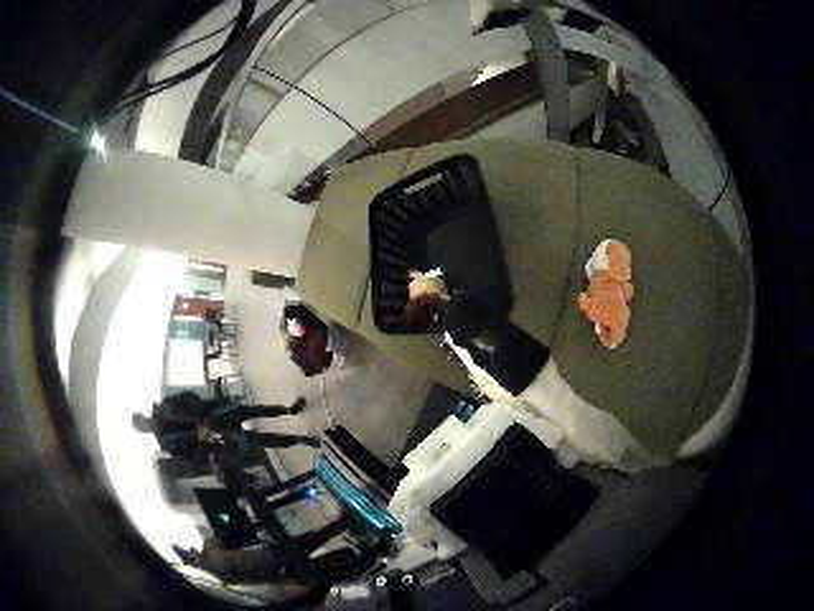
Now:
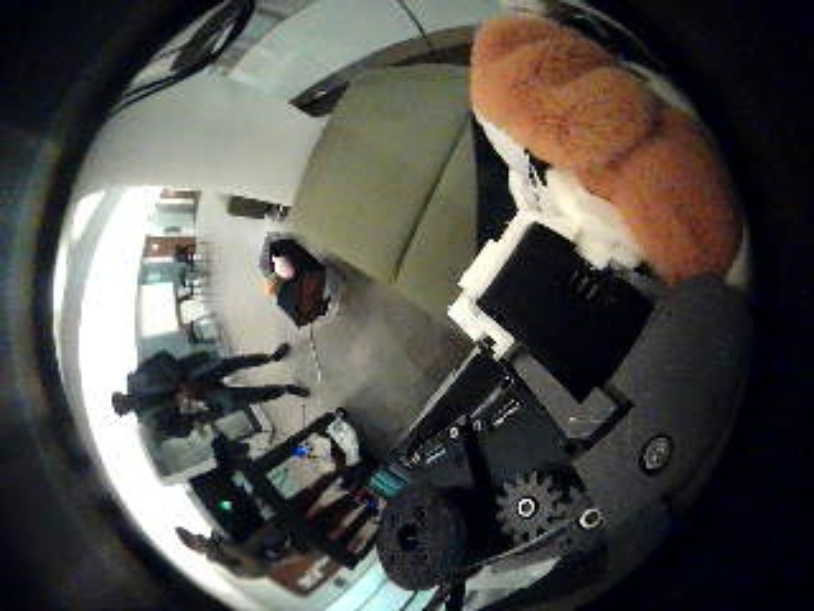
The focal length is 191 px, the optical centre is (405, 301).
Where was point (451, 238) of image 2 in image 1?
hidden
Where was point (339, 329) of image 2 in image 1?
[343, 379]
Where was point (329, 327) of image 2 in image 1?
[334, 377]
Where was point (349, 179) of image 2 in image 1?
[328, 257]
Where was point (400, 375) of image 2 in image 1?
[397, 419]
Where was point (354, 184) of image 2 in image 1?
[331, 261]
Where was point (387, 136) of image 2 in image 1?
[348, 222]
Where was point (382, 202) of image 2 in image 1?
[347, 271]
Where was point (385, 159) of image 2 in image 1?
[347, 240]
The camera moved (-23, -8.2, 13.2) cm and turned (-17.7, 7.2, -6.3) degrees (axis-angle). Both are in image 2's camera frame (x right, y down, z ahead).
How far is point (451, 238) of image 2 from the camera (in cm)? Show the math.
In image 1: hidden, so can't triangulate
Depth by eye ≈ 43.8 cm
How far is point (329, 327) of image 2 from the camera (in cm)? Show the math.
In image 1: (334, 377)
Lens distortion: small
Corrected for the turn = (334, 377) rotated by (17.7, -7.2, 6.3) degrees = (306, 307)
Parallax in x = 306 − 329 = -23 px
Pixels from centre = 306 − 405 = -99 px
Depth = (focal length × move right − pixels from centre × move ahead) / parallax = (191 × (-23) − (-99) × 13.2) / (-23) = (-4393 − (-1306.8)) / (-23) = -3086.2 / (-23) = 134.2 cm
